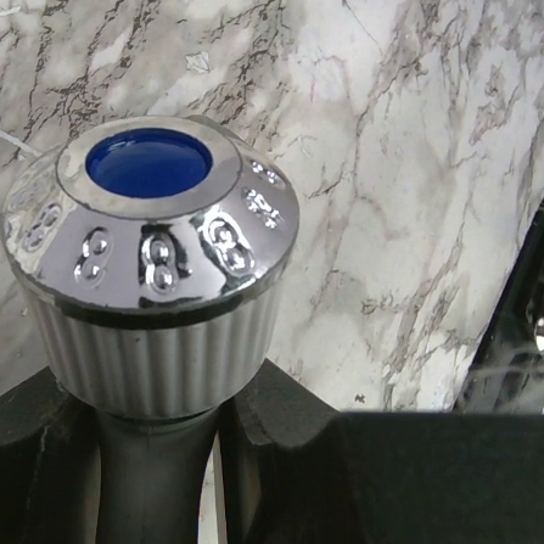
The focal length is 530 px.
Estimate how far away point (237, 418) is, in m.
0.078
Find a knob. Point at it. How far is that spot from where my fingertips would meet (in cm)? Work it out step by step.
Where the fingertips would meet: at (170, 324), depth ≈ 14.9 cm
Knob: at (150, 218), depth ≈ 5.7 cm
Ahead = object depth − fingertip depth = 5.7 − 14.9 = -9.2 cm
Right of the fingertips ≈ 0.2 cm
Down from the fingertips ≈ -2.3 cm
Straight-line distance = √(ahead² + right² + down²) = √((-9.2)² + 0.2² + (-2.3)²) = 9.5 cm
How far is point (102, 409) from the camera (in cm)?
7.3
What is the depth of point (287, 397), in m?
0.087
